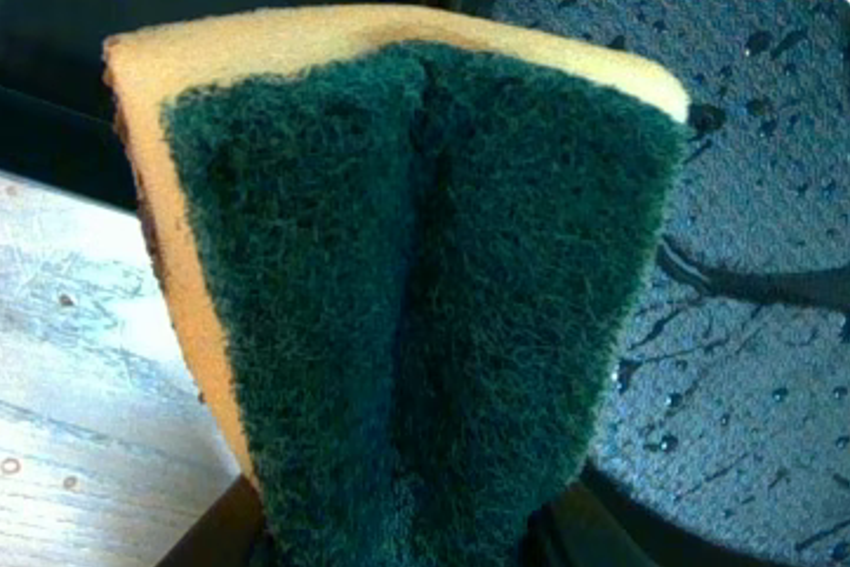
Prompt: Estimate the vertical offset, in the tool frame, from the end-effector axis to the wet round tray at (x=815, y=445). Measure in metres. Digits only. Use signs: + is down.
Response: +0.113

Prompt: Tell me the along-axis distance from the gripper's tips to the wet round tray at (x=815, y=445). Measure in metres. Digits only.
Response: 0.122

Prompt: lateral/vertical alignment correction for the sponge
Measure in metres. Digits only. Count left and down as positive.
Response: +0.007, -0.054

